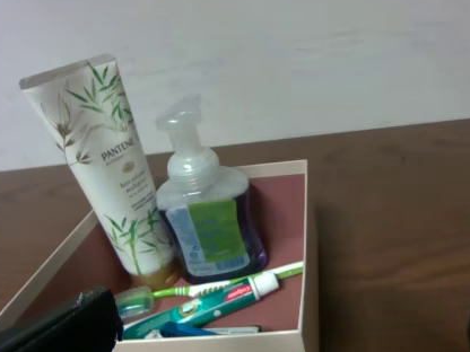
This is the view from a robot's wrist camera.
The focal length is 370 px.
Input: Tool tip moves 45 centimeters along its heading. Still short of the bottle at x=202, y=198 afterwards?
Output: nope
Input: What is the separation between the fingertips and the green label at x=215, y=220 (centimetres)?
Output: 21.4 centimeters
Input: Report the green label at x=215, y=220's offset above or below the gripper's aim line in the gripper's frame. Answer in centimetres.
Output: 7.9 centimeters down
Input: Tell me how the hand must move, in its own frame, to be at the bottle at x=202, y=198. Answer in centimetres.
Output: 6.9 centimeters to the left, 5.8 centimeters down, 18.9 centimeters forward
